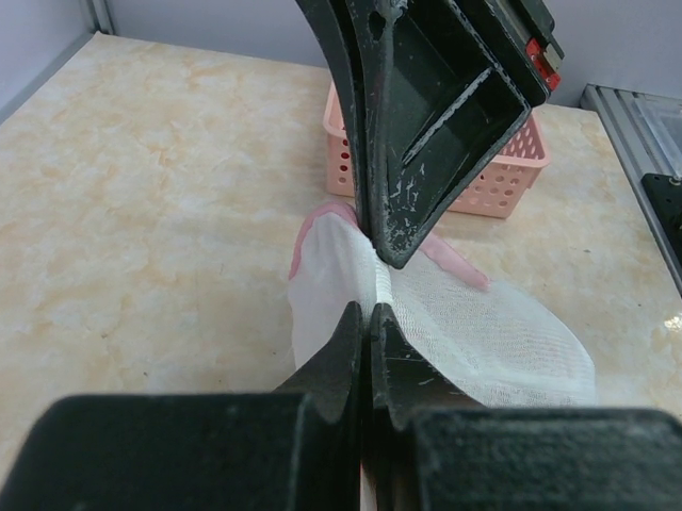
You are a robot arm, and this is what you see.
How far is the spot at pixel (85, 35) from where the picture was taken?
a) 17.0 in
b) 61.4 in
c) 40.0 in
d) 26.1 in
d
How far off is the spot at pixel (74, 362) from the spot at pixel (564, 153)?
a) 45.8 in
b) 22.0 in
b
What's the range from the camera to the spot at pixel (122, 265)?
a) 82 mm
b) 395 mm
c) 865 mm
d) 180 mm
b
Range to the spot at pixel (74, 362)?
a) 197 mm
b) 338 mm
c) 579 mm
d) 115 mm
b
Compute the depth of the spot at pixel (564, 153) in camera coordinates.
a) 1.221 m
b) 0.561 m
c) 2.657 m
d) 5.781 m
b
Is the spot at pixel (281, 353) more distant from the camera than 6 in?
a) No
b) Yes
b
